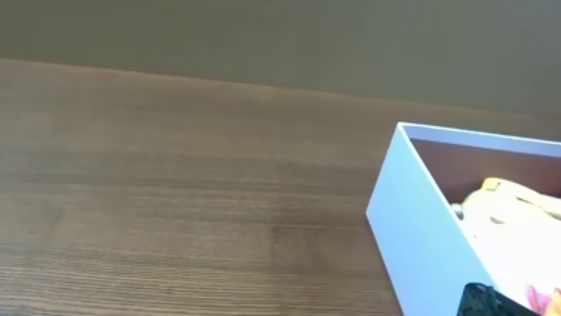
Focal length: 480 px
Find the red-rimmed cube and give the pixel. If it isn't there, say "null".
null
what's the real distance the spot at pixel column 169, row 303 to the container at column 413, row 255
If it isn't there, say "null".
Just about 160 mm.
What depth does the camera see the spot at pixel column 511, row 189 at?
Estimated at 373 mm.
